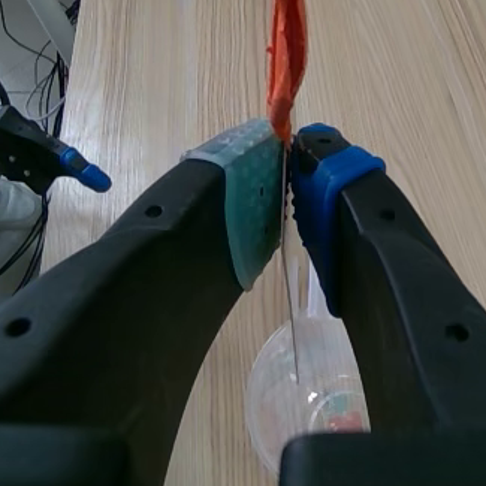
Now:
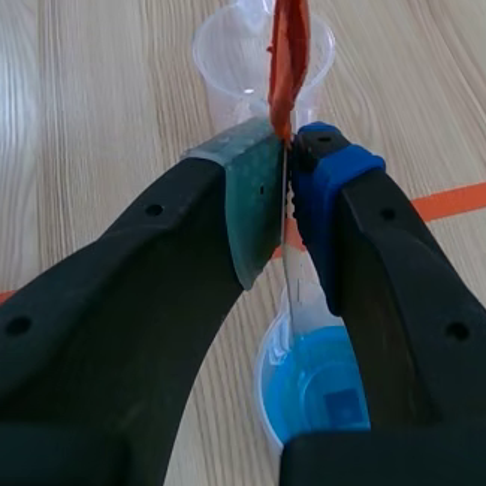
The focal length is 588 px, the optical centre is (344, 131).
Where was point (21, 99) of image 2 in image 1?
hidden
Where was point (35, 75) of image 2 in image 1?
hidden
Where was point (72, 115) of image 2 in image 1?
hidden
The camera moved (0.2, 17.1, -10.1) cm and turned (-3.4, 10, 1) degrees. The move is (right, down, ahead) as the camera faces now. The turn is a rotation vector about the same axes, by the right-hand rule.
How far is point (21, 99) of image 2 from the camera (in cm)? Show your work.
In image 1: hidden, so can't triangulate
Depth ≈ 47.1 cm
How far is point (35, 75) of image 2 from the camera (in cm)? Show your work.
In image 1: hidden, so can't triangulate
Depth ≈ 48.4 cm
